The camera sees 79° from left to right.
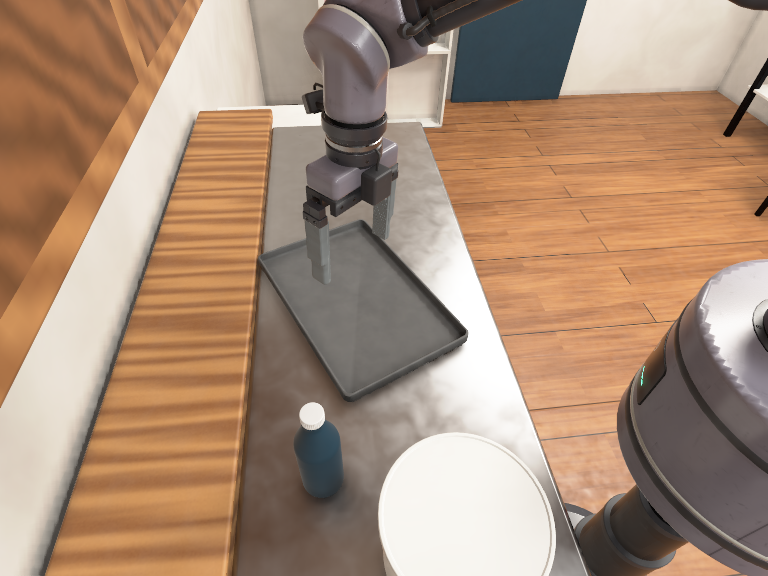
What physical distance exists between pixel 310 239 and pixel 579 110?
3.975 meters

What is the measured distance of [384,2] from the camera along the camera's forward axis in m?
0.381

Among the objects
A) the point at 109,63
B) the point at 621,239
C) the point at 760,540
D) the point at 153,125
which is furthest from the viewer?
the point at 621,239

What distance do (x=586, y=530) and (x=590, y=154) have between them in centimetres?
294.1

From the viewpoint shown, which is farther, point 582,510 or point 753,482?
point 582,510

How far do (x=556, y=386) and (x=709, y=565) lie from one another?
753 mm

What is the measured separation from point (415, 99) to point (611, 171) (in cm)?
151.4

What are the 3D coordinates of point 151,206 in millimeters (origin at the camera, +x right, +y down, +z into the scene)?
(-611, -214, 1218)

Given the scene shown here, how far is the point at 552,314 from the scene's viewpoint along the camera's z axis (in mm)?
2277

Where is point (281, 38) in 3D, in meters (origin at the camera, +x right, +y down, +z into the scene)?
(-0.762, -1.854, 3.442)

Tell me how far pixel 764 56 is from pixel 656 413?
4562 millimetres

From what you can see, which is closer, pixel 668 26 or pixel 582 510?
pixel 582 510

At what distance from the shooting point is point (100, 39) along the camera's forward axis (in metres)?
0.276

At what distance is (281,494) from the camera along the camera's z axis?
767 millimetres

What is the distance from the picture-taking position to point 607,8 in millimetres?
3571

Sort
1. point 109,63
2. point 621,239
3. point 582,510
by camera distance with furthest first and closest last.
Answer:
point 621,239 > point 582,510 > point 109,63

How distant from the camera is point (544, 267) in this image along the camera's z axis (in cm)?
251.0

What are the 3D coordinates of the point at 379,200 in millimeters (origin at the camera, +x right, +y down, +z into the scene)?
(-5, -99, 525)

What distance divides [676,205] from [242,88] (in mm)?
2776

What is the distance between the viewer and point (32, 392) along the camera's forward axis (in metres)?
0.701

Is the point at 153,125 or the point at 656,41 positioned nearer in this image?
the point at 153,125

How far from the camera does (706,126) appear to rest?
3.692 meters

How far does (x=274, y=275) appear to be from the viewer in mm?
1113
